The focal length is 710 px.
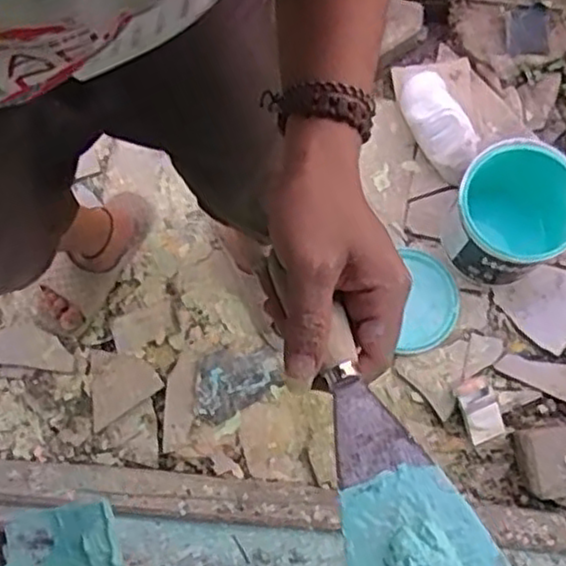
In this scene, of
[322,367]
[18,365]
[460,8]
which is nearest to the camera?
[322,367]

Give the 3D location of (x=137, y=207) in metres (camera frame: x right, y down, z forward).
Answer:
(-0.253, -0.131, 1.235)

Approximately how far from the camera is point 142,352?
1189 millimetres

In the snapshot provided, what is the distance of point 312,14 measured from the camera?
0.381m

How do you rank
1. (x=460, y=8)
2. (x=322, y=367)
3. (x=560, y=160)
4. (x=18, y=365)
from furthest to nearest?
(x=460, y=8) → (x=18, y=365) → (x=560, y=160) → (x=322, y=367)

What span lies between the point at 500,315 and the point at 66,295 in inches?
28.36

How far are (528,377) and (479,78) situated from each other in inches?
21.41

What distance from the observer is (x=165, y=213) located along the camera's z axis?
4.060ft

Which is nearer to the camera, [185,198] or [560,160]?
[560,160]

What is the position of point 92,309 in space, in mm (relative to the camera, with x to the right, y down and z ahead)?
(-319, 44, 1189)

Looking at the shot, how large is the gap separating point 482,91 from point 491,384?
0.529 meters

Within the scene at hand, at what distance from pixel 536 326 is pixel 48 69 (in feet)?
3.172

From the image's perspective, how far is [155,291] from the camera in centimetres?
120.6

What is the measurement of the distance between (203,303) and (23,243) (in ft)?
1.338

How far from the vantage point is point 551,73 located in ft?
4.246

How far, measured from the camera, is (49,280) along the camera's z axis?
115.3 cm

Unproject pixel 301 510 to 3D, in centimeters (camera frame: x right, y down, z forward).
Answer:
(2.9, 35.3, 109.9)

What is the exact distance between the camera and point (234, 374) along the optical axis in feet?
3.837

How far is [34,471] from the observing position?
1.139 m

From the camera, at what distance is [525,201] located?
3.663ft

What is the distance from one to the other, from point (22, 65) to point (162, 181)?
0.860 meters

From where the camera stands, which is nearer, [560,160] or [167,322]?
[560,160]

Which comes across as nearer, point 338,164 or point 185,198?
point 338,164
